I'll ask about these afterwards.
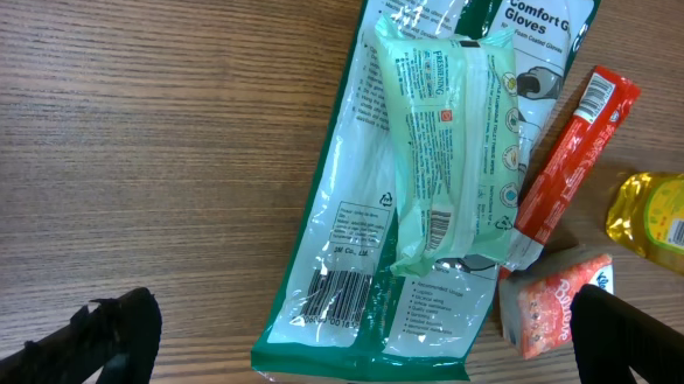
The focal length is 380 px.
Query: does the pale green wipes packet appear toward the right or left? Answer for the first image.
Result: right
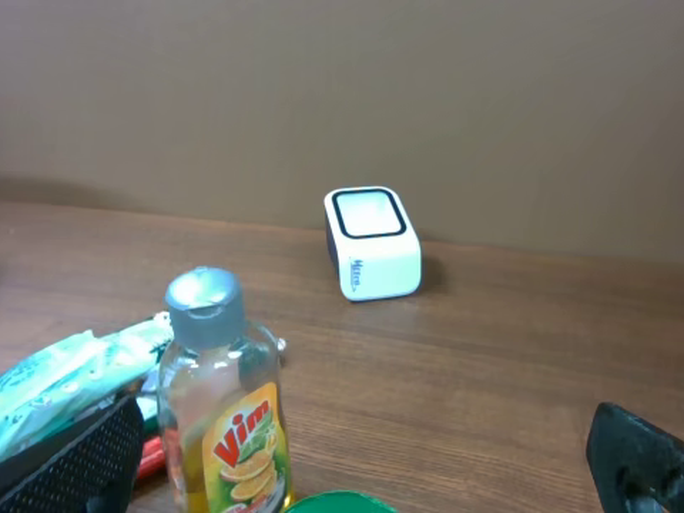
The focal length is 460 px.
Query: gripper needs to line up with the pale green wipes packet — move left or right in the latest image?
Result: left
